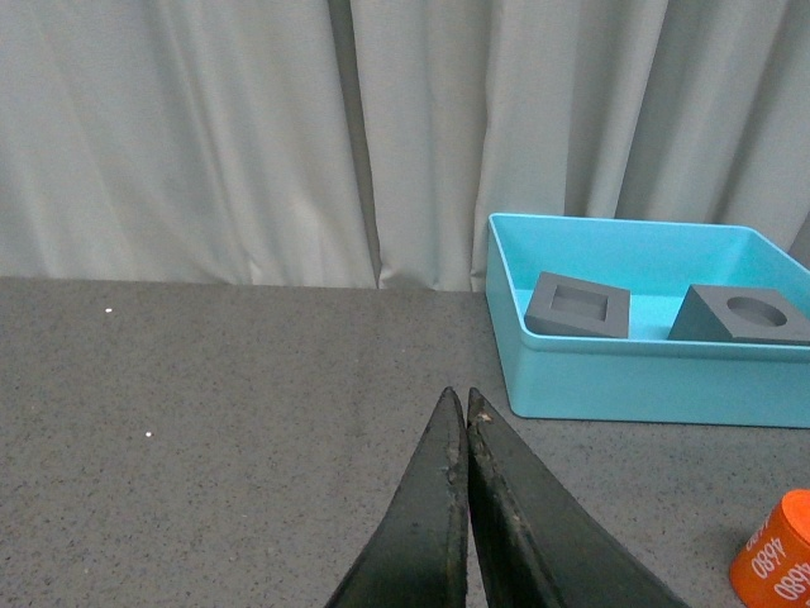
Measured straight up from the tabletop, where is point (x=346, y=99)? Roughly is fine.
222 millimeters.

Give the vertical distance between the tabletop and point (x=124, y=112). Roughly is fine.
207 millimeters.

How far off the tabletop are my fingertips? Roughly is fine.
268 millimeters.

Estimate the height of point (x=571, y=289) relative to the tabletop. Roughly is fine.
85 millimeters.

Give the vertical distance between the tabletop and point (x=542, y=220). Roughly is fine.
102 millimeters.

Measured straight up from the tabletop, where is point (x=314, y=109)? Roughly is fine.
218 millimeters.

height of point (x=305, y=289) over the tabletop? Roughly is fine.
0 millimeters.

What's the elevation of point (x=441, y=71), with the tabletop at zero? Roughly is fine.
257 millimeters.

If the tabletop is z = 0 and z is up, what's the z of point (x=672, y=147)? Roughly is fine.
187 millimeters.

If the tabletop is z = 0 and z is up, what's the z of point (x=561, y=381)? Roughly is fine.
54 millimeters.

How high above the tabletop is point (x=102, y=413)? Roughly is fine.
0 millimeters.

